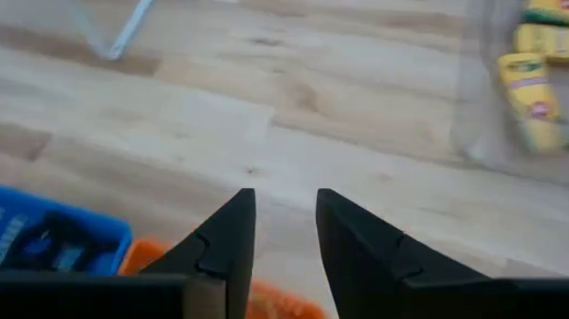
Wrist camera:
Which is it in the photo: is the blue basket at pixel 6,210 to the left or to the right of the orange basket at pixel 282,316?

left

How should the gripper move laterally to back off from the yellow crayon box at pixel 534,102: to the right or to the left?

left

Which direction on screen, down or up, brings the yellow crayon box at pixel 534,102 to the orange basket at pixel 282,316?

down

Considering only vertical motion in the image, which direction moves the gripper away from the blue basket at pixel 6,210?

up

